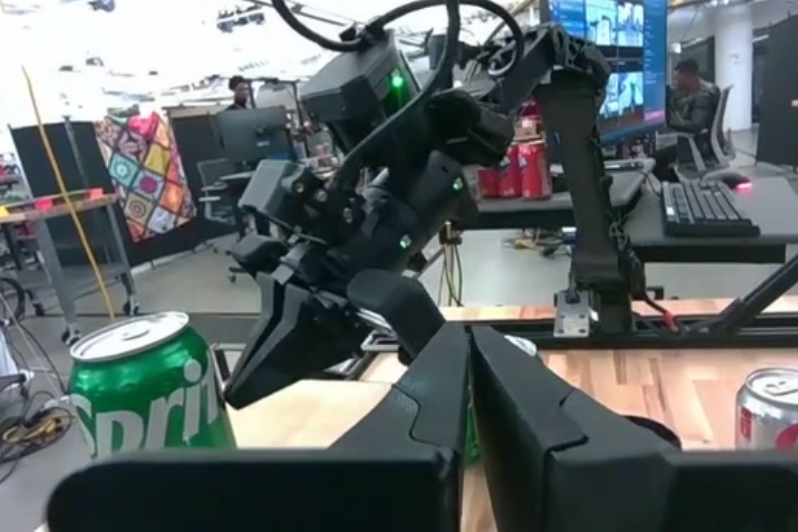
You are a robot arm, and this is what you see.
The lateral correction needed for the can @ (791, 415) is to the right.
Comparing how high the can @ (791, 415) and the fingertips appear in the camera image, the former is lower.
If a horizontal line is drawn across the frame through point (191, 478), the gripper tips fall above it.
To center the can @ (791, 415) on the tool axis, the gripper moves 25.0 cm right and 16.9 cm down.
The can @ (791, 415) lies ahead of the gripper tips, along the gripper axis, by 19.6 cm.
